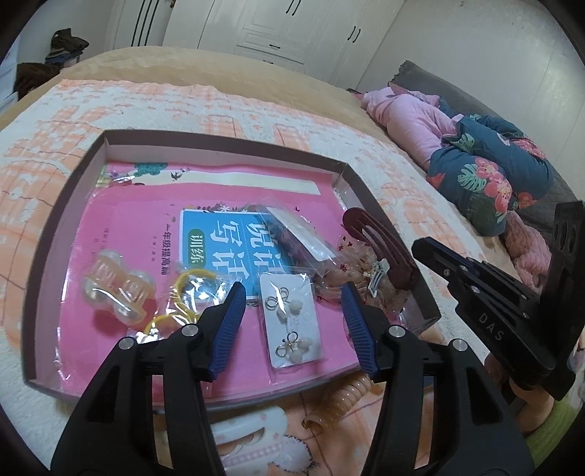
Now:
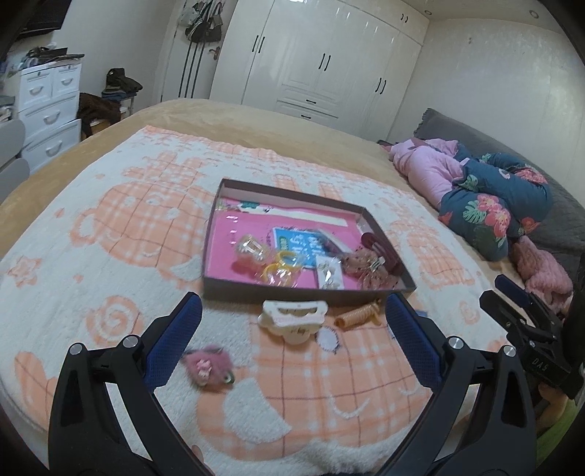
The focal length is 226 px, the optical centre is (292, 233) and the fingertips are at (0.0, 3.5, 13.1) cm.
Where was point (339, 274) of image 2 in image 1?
[311, 311]
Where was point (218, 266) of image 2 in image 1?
[75, 318]
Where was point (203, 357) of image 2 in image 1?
out of view
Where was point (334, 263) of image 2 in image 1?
[300, 291]
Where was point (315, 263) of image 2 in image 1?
[260, 291]
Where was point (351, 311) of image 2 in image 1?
[333, 395]
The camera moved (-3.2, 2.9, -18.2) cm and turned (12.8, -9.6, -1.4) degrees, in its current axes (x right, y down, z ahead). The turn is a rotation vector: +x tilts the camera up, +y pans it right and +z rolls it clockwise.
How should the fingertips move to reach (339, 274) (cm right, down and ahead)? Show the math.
Match in image 1: (311, 311)
Lens distortion: small
Without the rotation = (311, 311) rotated by (-12.8, 9.6, 1.4) degrees = (352, 378)
Shift in y = 378 - 274 = 104 px
Pixels from centre = 378 - 233 = 145 px
Depth = (focal length * move down - pixels from centre * move ahead) / shift = (226 * 2.9 - 145 * (-18.2)) / 104 = (655.4 - (-2639)) / 104 = 3294.4 / 104 = 31.7 cm
Right of the camera: about 6.8 cm
Down from the camera: about 6.0 cm
From the fingertips = (right, down, depth) - fingertips = (6.8, 6.0, 31.7) - (0.0, 3.5, 13.1) = (6.8, 2.5, 18.6) cm
Would closing now pinch that exact spot? no
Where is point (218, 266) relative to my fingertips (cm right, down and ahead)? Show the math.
Match in image 1: (75, 318)
Lens distortion: too large to triangulate
Depth by eye: about 27.0 cm
Right of the camera: about -9.3 cm
Down from the camera: about 4.1 cm
From the fingertips = (right, down, depth) - fingertips = (-9.3, 4.1, 27.0) - (0.0, 3.5, 13.1) = (-9.3, 0.6, 13.9) cm
Would closing now pinch that exact spot? no
